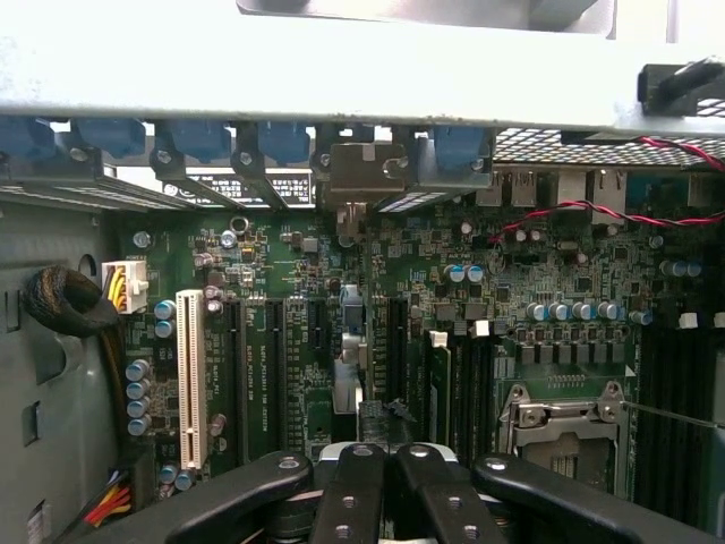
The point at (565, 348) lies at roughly 23.7 centimeters from the camera.
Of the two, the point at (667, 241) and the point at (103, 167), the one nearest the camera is the point at (103, 167).
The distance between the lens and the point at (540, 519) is 8.9 centimeters.
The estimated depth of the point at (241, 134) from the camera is 10.9 centimeters.
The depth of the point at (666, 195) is 23.7 centimeters.
